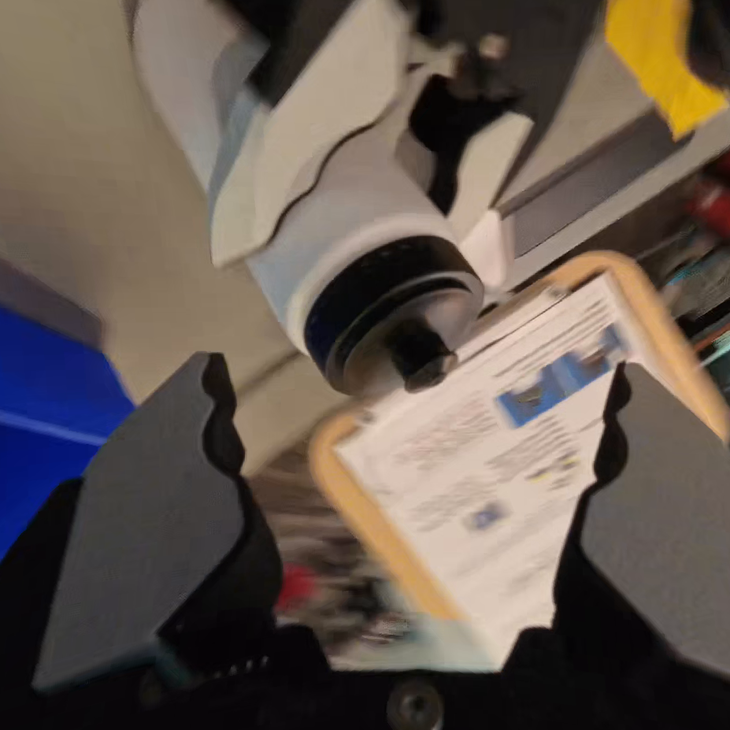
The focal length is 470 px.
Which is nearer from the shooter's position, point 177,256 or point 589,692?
point 589,692

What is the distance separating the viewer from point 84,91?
0.255 meters

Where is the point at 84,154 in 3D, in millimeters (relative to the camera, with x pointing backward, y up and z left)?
(-277, 112, 148)

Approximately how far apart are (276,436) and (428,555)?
29.5 centimetres

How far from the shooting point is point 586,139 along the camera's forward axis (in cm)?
45.1

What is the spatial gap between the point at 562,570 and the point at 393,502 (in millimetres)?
369

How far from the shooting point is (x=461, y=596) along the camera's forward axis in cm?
43.1

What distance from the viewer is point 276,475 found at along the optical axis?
8.282 ft

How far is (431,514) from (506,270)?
1.078 ft

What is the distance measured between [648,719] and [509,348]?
0.369 meters

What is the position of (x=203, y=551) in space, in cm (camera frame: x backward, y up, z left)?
(-7.2, -2.8, 2.4)

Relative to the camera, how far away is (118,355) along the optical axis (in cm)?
40.3

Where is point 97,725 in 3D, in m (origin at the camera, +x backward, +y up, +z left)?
(-0.053, -0.039, 0.029)

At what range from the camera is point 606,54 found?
37.6 cm

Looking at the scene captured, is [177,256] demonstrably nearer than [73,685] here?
No

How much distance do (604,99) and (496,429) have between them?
32.0cm

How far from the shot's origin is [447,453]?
16.32 inches

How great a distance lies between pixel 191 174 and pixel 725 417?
1.565ft

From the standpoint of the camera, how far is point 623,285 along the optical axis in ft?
1.253

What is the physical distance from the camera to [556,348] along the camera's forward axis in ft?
1.290
